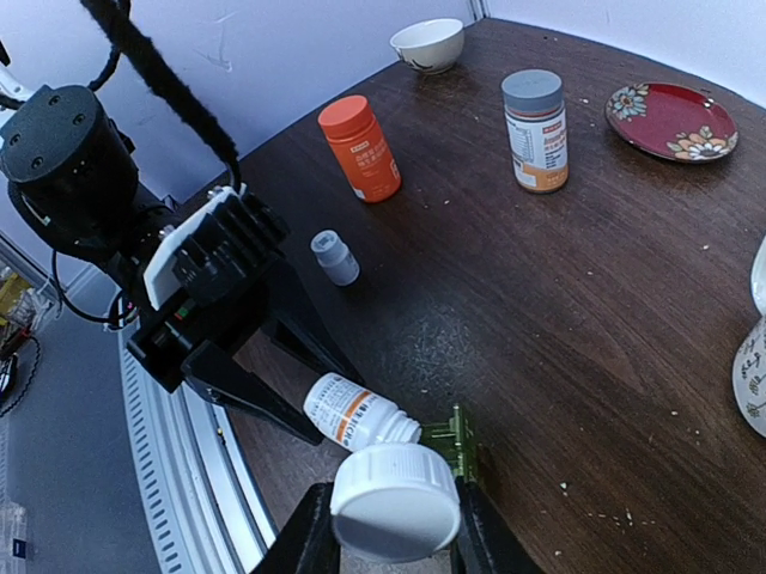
How much distance separates the camera from the bottle at [352, 130]?
360 millimetres

Set the gripper width for the bottle at [352, 130]: how wide is it?
50 millimetres

